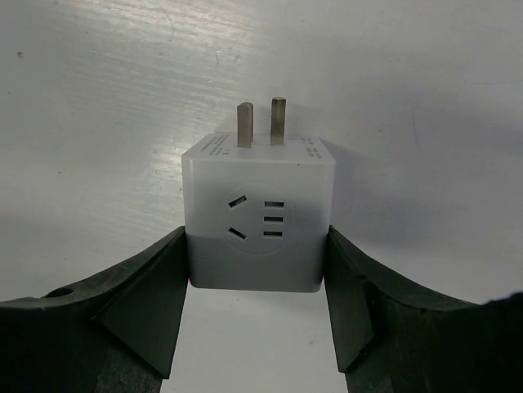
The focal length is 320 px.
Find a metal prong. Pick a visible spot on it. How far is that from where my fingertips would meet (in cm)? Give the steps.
Where the fingertips would meet: at (256, 234), depth: about 14.9 cm
Metal prong: at (246, 120), depth: about 13.7 cm
Forward = object depth - fingertip depth = 13.7 - 14.9 = -1.2 cm
Right of the fingertips: about -0.4 cm
Down from the fingertips: about -5.0 cm
Distance = sqrt(forward^2 + right^2 + down^2) = sqrt((-1.2)^2 + (-0.4)^2 + (-5.0)^2) = 5.2 cm
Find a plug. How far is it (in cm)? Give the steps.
Location: (258, 196)
Edge pixels: (183, 191), (330, 196)
Size in the image = sqrt((330 - 183)^2 + (196 - 191)^2) = 147 px
Actual size: about 5.8 cm
Distance = focal length * actual size / size in the image = 320 * 5.8 / 147 = 12.6 cm
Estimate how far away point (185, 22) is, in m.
0.161
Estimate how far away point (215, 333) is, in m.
0.227
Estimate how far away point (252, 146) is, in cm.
14.4
